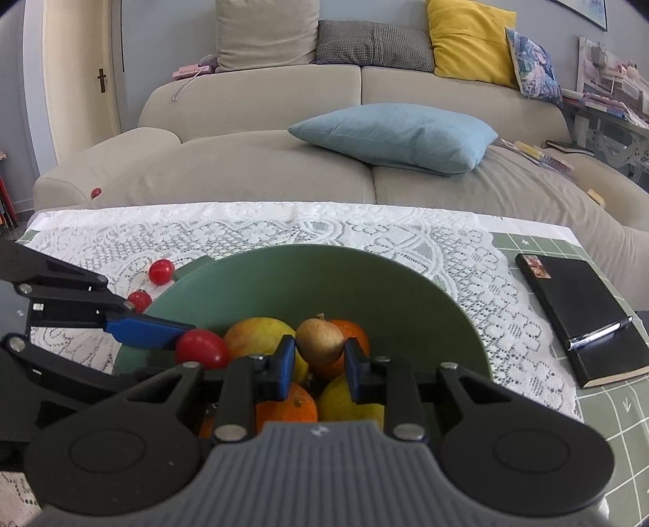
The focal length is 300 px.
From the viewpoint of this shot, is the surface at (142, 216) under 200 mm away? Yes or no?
No.

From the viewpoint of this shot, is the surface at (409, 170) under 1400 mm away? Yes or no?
Yes.

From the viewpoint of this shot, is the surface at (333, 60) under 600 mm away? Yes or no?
No.

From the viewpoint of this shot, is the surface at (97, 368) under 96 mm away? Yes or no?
No.

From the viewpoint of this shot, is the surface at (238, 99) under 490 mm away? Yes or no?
No.

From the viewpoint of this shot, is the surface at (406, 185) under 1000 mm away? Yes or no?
Yes.

